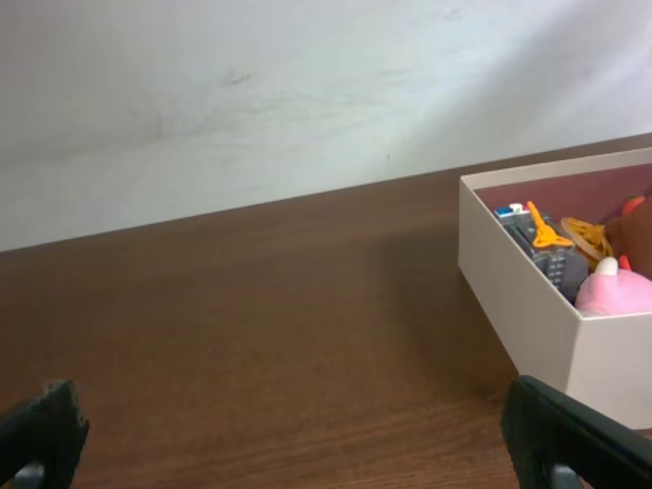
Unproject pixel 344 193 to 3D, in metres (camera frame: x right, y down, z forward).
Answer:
(0.024, -0.071, 0.621)

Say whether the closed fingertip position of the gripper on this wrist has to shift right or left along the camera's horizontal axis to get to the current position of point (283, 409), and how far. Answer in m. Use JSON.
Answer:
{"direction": "left", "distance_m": 0.023}

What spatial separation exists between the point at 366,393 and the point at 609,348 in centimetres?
15.2

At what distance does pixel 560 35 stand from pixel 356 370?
0.514 m

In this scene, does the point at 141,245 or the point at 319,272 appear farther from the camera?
the point at 141,245

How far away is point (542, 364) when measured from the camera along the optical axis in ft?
0.904

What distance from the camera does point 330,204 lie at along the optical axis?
60.0cm

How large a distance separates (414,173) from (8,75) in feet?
1.783

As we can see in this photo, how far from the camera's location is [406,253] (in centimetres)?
47.0

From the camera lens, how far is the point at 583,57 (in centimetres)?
59.4

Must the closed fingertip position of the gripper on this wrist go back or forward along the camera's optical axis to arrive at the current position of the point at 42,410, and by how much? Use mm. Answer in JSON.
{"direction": "back", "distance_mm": 18}

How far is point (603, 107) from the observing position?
630 millimetres

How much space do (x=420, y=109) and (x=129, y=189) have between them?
16.29 inches

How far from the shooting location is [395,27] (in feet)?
1.793

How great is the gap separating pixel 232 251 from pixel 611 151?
526 mm

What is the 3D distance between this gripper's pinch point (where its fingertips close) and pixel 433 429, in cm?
22.0

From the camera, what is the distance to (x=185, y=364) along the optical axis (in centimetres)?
36.5

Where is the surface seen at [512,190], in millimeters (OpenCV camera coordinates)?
(161, -46, 392)

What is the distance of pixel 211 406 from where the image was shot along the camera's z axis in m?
0.322

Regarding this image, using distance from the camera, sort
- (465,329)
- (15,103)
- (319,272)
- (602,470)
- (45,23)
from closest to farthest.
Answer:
(602,470) < (465,329) < (319,272) < (45,23) < (15,103)

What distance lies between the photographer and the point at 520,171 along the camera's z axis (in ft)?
1.268

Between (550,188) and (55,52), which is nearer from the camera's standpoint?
(550,188)

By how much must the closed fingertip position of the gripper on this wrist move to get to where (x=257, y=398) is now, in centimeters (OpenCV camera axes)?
(-4.4, 8.0, 22.8)

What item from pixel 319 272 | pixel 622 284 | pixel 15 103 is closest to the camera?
pixel 622 284

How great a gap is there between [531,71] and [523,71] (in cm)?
1.1

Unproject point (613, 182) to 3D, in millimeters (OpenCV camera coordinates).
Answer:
(245, -53, 391)
